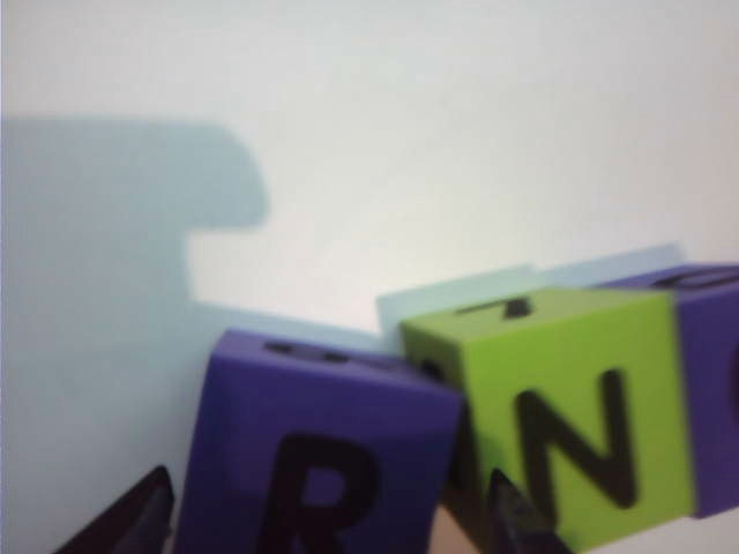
The lateral and vertical move bringing the gripper in line with the lime green block located at (566, 351) is 0.05 meters right and 0.01 meters up.
The estimated depth of the purple block located at (321, 450) from the camera is 0.10 meters.
The depth at the lime green block located at (566, 351) is 0.11 meters.
